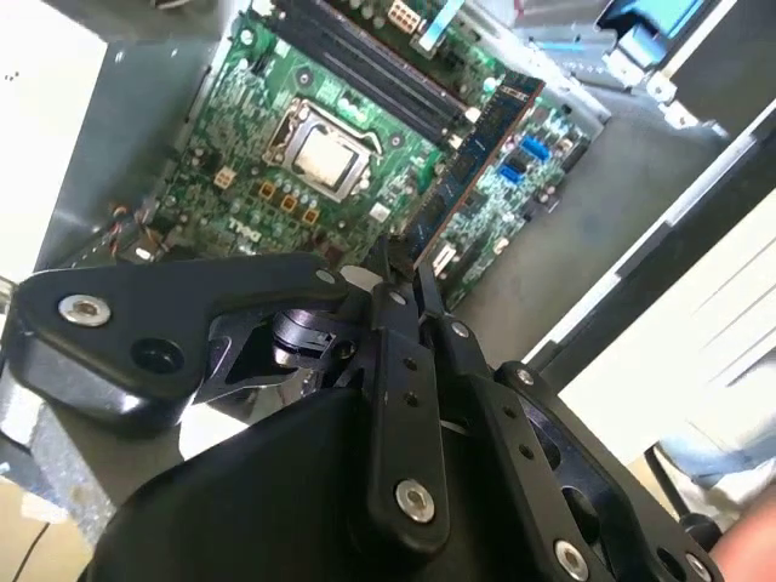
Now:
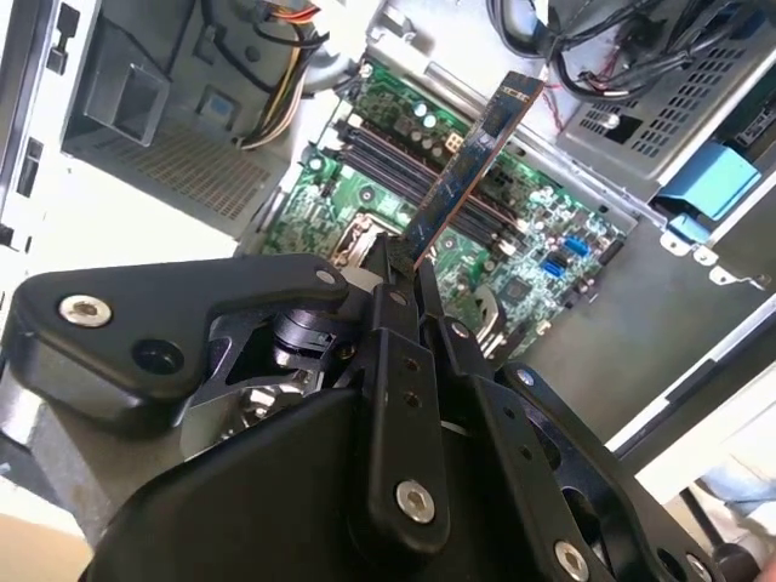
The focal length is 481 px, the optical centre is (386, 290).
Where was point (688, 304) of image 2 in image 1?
[650, 189]
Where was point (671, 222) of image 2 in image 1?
[620, 41]
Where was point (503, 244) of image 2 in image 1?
[454, 139]
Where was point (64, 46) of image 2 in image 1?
out of view
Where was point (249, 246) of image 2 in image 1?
[177, 139]
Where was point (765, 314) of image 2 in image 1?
[730, 162]
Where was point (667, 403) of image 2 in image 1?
[618, 279]
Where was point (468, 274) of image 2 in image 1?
[417, 178]
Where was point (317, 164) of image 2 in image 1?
[247, 37]
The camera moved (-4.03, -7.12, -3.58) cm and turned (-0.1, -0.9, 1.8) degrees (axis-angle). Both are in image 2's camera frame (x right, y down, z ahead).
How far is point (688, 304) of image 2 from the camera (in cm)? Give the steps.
Match in image 1: (650, 189)
Lens distortion: small
With the camera's turn undone = (650, 189) rotated by (0.1, 0.9, -1.8) degrees = (657, 179)
Parallax in y = 179 - 304 = -125 px
Pixels from centre = 179 - 290 = -111 px
Depth = (focal length * move down - pixels from centre * move ahead) / parallax = (481 * (-7.12) - (-111) * (-3.58)) / (-125) = (-3424.72 - 397.38) / (-125) = -3822.1 / (-125) = 30.6 cm
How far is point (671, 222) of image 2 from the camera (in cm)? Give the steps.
Match in image 1: (620, 41)
Lens distortion: small
With the camera's turn undone = (620, 41) rotated by (0.1, 0.9, -1.8) degrees = (622, 31)
Parallax in y = 31 - 222 = -191 px
Pixels from centre = 31 - 290 = -259 px
Depth = (focal length * move down - pixels from centre * move ahead) / parallax = (481 * (-7.12) - (-259) * (-3.58)) / (-191) = (-3424.72 - 927.22) / (-191) = -4351.94 / (-191) = 22.8 cm
